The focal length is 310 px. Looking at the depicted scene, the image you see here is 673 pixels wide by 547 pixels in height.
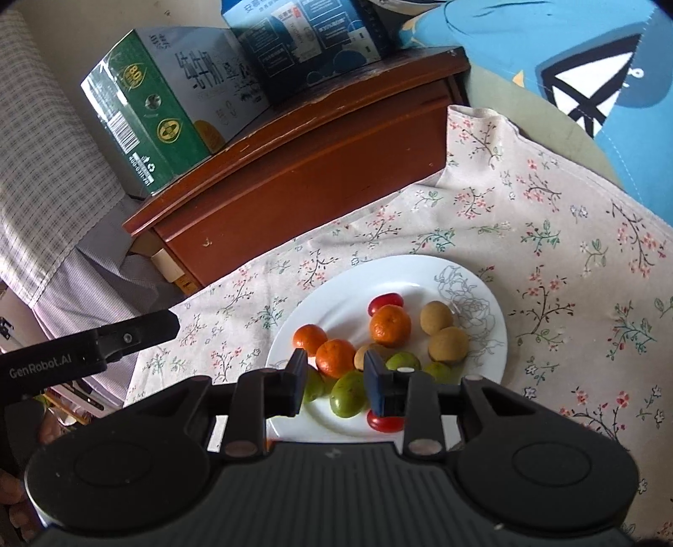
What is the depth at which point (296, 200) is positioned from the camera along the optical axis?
0.39 meters

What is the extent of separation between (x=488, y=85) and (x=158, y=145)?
38.0 centimetres

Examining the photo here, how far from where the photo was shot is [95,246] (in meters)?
0.50

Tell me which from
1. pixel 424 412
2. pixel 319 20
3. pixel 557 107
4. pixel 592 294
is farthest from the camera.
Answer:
pixel 319 20

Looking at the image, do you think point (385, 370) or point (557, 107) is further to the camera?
point (557, 107)

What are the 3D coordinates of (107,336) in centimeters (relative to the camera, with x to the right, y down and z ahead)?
(-11.5, 2.7, 12.8)

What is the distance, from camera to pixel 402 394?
95 millimetres

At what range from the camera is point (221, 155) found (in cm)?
32.2

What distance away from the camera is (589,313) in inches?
7.07

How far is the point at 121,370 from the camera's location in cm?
58.7

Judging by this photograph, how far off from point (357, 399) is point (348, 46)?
20.40 inches

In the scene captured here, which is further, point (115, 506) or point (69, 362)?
point (69, 362)

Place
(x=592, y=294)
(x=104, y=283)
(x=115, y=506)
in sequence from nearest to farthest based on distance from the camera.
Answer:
(x=115, y=506)
(x=592, y=294)
(x=104, y=283)

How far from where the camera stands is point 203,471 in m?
0.05

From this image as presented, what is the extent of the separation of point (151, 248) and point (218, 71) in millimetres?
401

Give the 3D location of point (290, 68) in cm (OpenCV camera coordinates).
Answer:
(-7.8, -39.5, 47.5)

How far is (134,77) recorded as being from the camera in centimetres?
24.7

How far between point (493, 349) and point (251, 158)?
30.9 cm

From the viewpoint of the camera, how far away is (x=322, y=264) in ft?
1.20

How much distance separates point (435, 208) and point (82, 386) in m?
0.97

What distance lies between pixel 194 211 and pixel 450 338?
0.34 metres

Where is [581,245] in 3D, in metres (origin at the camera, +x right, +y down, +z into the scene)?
(0.207, -0.032, 0.198)

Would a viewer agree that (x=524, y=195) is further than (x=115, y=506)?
Yes
